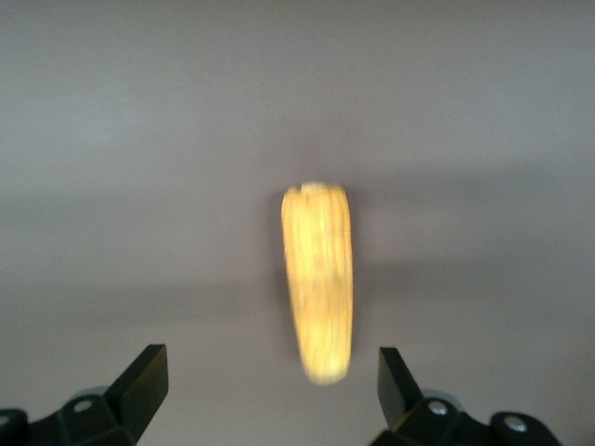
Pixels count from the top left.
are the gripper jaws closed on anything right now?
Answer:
No, the jaws are open with nothing held between them.
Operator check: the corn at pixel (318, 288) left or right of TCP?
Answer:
right
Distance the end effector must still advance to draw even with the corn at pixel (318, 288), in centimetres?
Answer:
9.8
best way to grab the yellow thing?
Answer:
Close the jaws across its narrow sides
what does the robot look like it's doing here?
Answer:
It seems to be lining up its open gripper to pick up an ear of corn.
